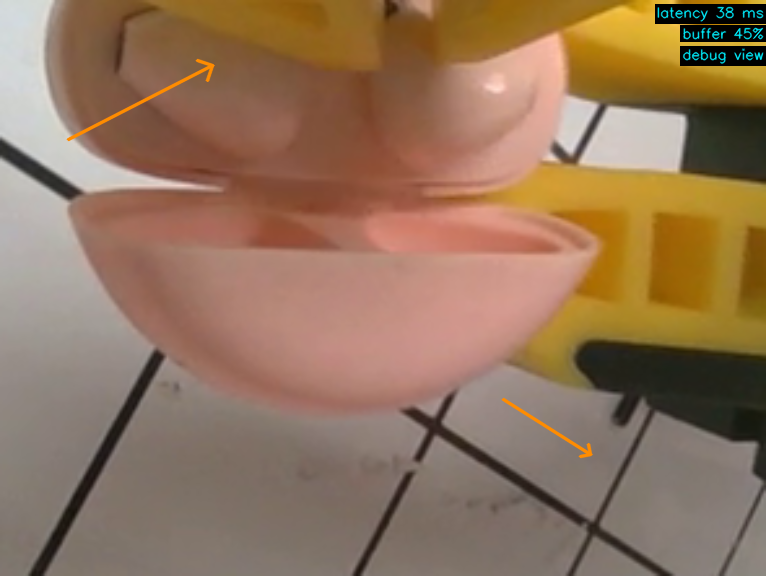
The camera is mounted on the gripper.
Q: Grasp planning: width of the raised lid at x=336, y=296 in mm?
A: 19
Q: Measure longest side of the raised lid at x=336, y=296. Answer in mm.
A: 39
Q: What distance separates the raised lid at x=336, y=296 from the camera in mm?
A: 90
